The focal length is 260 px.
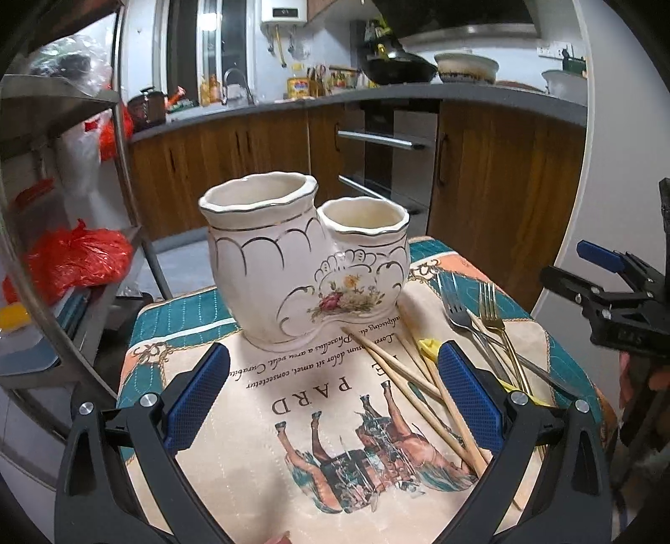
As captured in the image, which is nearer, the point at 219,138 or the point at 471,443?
the point at 471,443

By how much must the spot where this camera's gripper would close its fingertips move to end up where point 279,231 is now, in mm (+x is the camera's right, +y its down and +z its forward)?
(-31, -61, 22)

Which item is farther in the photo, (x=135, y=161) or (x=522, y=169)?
(x=135, y=161)

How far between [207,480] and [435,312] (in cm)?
25.1

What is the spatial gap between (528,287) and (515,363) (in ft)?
1.265

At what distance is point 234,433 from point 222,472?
0.033m

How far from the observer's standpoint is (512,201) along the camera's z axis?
44.3cm

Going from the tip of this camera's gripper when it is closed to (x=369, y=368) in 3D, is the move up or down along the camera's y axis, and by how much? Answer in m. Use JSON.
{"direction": "down", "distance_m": 0.042}

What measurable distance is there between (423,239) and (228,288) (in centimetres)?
30.4

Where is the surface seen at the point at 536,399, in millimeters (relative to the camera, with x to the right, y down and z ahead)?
(173, 106, 147)

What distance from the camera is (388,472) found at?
12.6cm

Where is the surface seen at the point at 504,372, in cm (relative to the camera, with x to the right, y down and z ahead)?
(15.0, 8.6, 17.6)

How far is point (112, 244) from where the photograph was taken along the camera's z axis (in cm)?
42.3

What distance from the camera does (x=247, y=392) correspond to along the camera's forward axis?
0.179m

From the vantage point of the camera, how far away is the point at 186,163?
1.206m

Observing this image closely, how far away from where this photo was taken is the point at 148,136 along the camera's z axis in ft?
3.298

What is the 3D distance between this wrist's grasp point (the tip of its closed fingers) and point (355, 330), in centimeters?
10.7

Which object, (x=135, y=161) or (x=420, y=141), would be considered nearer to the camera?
(x=420, y=141)

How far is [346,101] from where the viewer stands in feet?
2.926

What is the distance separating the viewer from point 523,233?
0.437 m

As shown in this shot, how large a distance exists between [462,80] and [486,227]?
0.544m

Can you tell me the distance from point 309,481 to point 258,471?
34 millimetres

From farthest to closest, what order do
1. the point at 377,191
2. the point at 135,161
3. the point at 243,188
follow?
1. the point at 135,161
2. the point at 377,191
3. the point at 243,188

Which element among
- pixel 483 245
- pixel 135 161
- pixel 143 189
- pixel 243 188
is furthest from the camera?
pixel 143 189

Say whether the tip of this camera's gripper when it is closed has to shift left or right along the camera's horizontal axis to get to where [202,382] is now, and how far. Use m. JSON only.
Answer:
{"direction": "left", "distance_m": 0.048}

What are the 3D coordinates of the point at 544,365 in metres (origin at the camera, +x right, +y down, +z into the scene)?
(0.203, 0.088, 0.172)

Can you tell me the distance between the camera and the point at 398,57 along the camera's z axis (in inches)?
30.54
